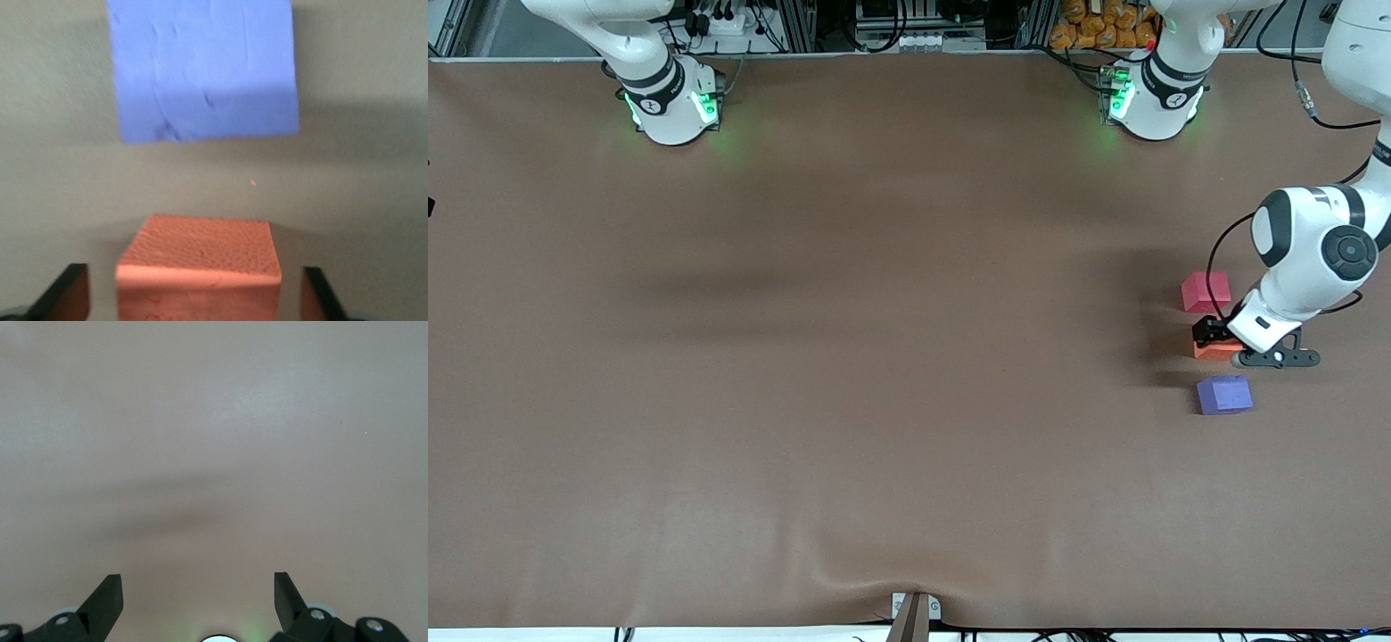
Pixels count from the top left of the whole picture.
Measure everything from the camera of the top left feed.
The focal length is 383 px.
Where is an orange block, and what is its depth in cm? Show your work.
Location: (197, 299)
Edges: (117, 296), (279, 296)
Size in pixels = 279 − 117 = 162 px
Actual size ≈ 5.9 cm
Depth = focal length × actual size ÷ size in pixels = 383 × 5.9 ÷ 162 = 13.9 cm
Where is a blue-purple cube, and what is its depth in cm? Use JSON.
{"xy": [201, 48], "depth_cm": 12.8}
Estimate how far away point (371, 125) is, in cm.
18.7
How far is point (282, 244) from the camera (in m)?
0.20
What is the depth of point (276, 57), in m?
0.13
